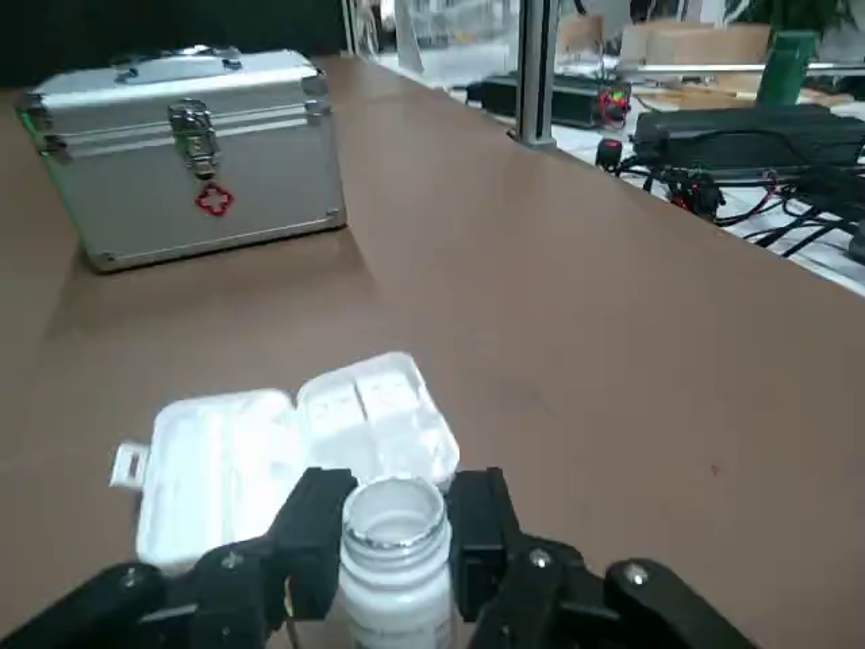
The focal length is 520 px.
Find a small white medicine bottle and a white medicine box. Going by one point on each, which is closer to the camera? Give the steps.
Small white medicine bottle: pixel (393, 560), depth ≈ 11.4 cm
White medicine box: pixel (291, 441), depth ≈ 29.1 cm
Depths: 11.4 < 29.1
Closer: small white medicine bottle
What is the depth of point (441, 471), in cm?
25.9
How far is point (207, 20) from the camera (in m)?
1.462
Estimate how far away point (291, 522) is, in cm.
11.6
